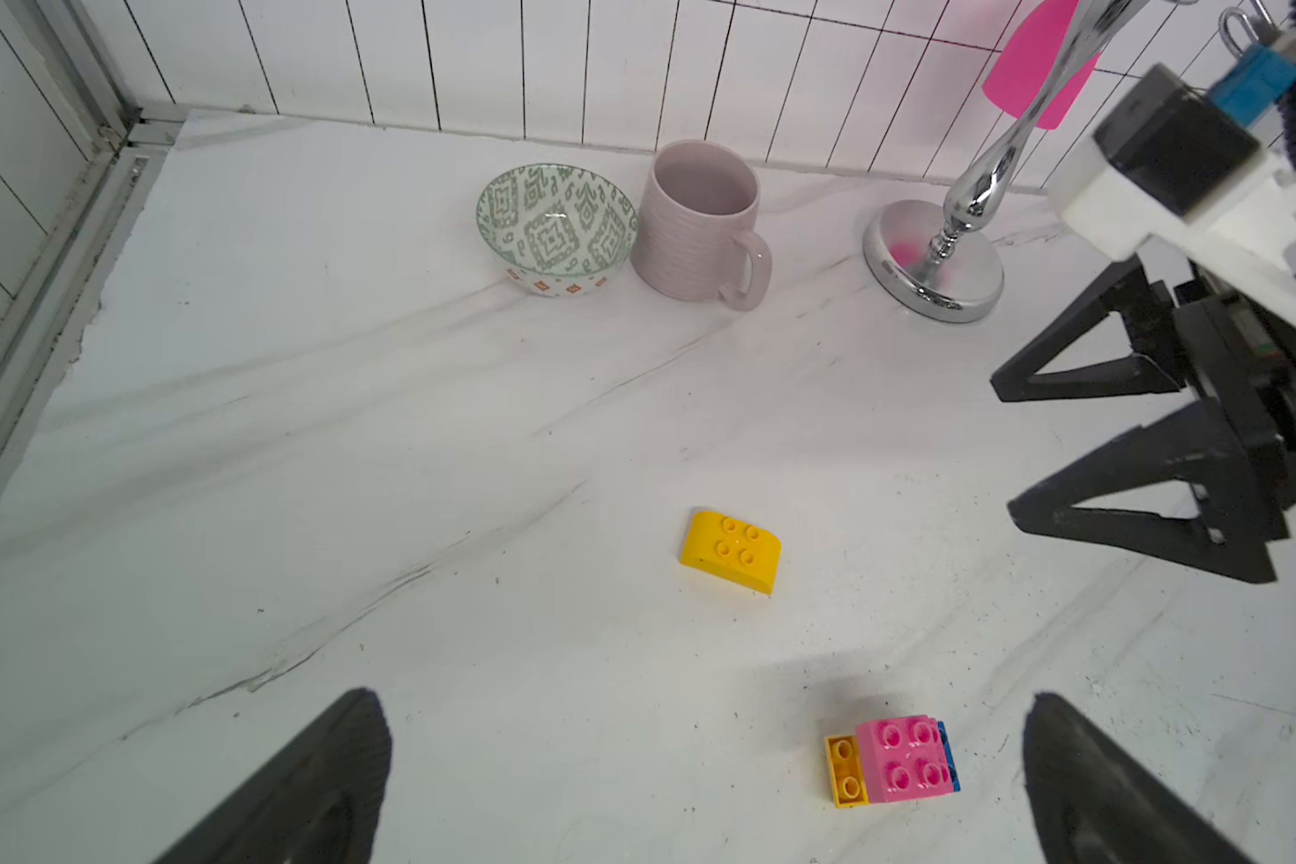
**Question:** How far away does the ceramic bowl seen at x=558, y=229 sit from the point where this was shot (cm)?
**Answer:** 48.9 cm

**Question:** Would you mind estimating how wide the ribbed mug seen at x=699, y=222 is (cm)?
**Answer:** 9.0 cm

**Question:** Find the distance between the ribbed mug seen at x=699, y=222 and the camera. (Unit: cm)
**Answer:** 44.3 cm

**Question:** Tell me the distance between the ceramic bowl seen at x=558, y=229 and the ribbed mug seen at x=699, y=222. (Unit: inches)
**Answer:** 5.0 in

